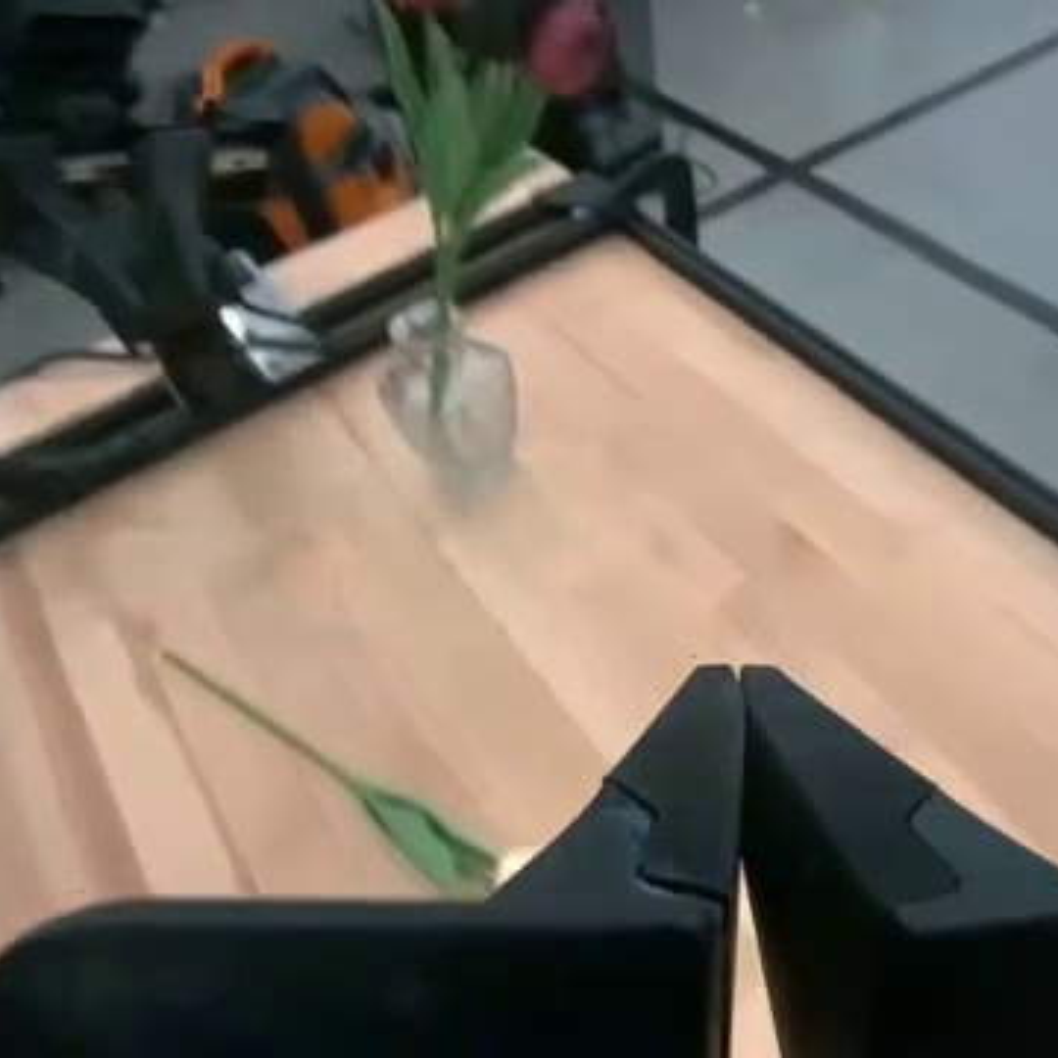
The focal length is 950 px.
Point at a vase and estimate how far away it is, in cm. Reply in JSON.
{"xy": [451, 383], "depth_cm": 60.7}
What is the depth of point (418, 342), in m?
0.595
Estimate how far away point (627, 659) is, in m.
0.567
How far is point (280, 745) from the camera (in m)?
0.552
